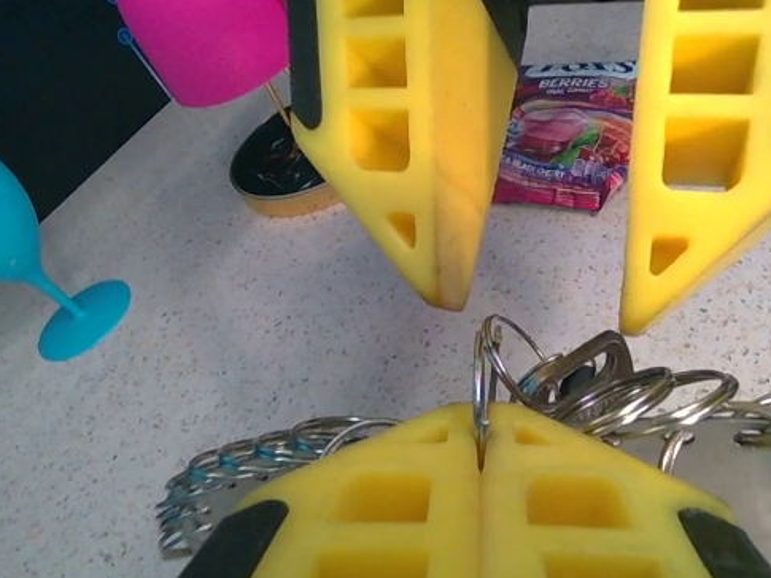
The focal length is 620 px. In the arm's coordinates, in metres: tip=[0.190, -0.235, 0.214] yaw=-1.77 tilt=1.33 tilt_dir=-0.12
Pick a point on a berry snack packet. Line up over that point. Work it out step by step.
Berry snack packet: at (565, 143)
Spot straight below the gripper: below the picture
Gap right in the picture ≈ 0.007 m
Gap up in the picture ≈ 0.296 m
Picture right, in the arm's axes = (cos(yaw), sin(yaw)) = (cos(-1.77), sin(-1.77)) = (-0.198, -0.980)
Picture up, in the arm's axes = (-sin(yaw), cos(yaw)) = (0.980, -0.198)
Move = gap right · picture right + gap up · picture up = 0.007 · (-0.198, -0.980) + 0.296 · (0.980, -0.198) = (0.289, -0.065) m
New position = tip + move = (0.190, -0.235) + (0.289, -0.065) = (0.479, -0.300) m
Length of the move = √(0.289² + (-0.065)²) = 0.296 m
Already lined up (within 0.02 m)? 0.296 ≥ 0.02, so no
